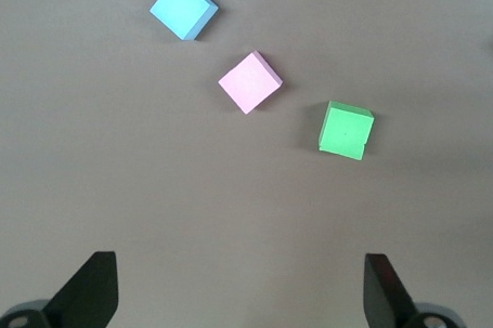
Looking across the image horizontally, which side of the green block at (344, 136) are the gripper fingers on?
left
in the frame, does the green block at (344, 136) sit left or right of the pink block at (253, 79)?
right
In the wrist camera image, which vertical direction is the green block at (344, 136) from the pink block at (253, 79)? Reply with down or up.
down
